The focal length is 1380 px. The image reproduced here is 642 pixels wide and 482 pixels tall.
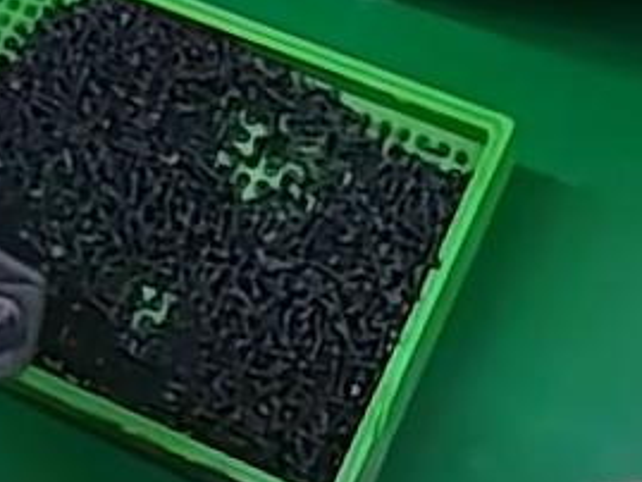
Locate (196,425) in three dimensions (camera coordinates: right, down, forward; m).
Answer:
(-0.025, 0.036, 0.275)

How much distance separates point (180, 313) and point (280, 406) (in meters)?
0.029

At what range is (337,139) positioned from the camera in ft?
0.969

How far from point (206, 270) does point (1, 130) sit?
0.058 meters

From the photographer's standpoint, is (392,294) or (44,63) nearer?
(392,294)

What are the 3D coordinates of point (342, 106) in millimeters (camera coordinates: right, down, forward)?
(5, -29, 298)

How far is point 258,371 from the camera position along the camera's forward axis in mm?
276

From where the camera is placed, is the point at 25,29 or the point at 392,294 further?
the point at 25,29

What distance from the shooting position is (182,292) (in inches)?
11.16

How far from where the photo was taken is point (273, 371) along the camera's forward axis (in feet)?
0.905

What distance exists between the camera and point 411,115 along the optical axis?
0.294 m

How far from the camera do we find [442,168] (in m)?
0.294

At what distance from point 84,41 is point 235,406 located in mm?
89

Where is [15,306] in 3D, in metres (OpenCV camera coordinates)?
(-0.044, 0.009, 0.200)

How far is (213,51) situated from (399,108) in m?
0.043

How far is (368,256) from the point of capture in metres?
0.280

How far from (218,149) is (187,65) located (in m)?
0.020

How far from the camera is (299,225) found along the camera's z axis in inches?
11.34

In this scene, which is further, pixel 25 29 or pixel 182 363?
pixel 25 29

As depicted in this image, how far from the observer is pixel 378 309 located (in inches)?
10.84
